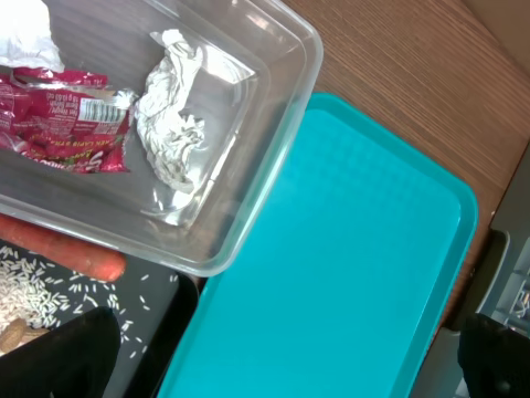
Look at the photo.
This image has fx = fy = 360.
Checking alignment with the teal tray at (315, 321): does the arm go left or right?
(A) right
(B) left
A
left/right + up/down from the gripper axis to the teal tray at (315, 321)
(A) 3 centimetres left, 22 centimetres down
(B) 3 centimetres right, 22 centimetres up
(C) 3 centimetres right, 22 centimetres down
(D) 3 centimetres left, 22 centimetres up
C
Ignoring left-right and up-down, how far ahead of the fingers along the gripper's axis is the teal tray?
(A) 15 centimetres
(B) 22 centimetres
B
